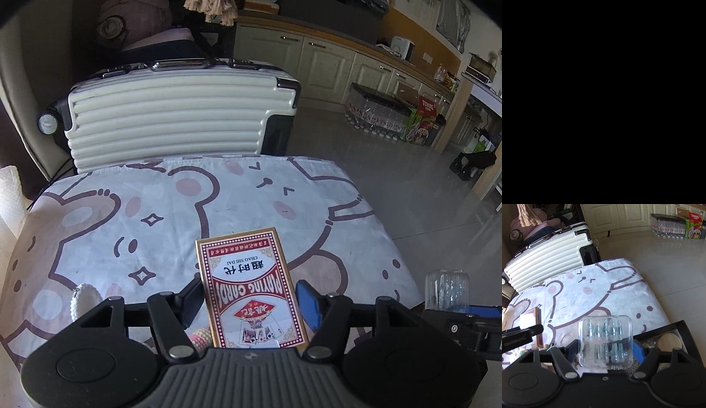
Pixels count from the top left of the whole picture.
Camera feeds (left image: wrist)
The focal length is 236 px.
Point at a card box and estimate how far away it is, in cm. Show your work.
Location: (251, 292)
Edge pixels: (206, 301), (291, 285)
Apparent size = sqrt((291 - 206)^2 + (301 - 285)^2) = 86 px
Real size ≈ 5.3 cm
Depth = focal length * real size / apparent size = 236 * 5.3 / 86 = 14.5 cm
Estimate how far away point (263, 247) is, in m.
0.149
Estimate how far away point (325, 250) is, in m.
0.348
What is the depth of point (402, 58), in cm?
116.7
